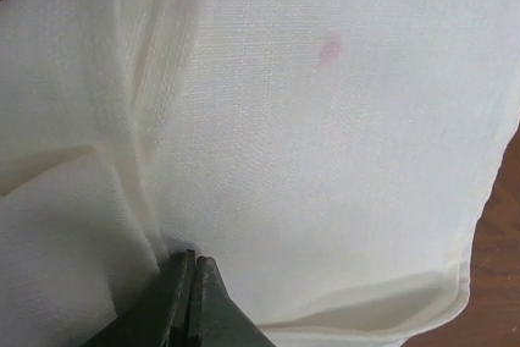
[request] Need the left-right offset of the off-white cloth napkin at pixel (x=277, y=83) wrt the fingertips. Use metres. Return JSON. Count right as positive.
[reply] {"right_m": 0.024}
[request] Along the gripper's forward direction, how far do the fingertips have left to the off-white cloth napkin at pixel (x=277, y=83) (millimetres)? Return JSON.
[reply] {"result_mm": 30}
